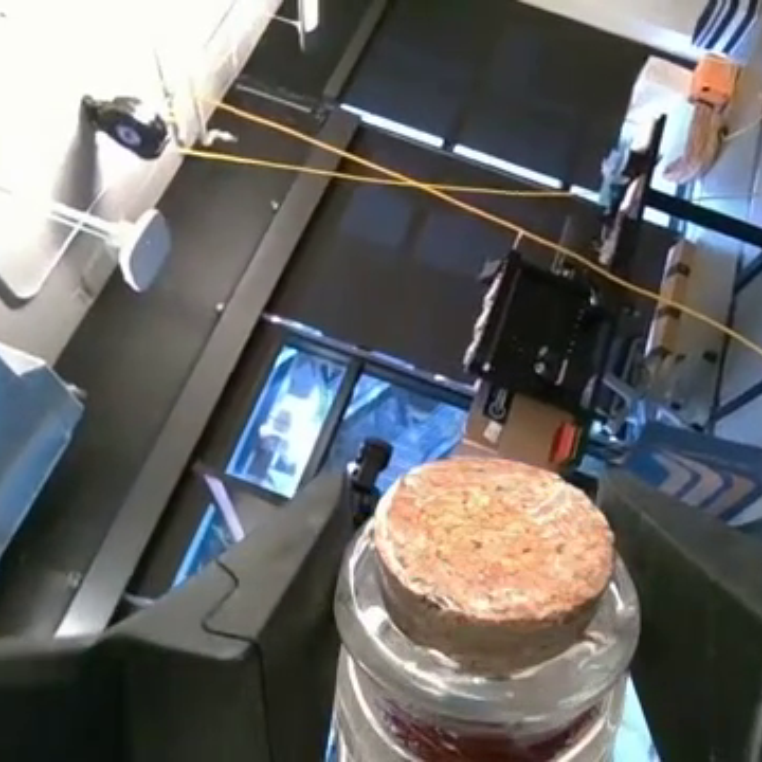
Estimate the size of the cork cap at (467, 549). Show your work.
Physical span ≈ 3.1 cm
Opposite edges: (378, 507), (594, 610)
Apparent span = √((594 − 378)² + (610 − 507)²) = 239 px
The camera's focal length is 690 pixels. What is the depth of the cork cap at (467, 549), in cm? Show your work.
Distance = focal length × physical span / apparent span = 690 × 3.1 / 239 = 8.9 cm
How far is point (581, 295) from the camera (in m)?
2.460
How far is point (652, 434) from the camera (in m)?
2.658
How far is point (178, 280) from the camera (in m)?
3.678
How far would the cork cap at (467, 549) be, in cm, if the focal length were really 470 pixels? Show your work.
Distance = focal length × physical span / apparent span = 470 × 3.1 / 239 = 6.1 cm
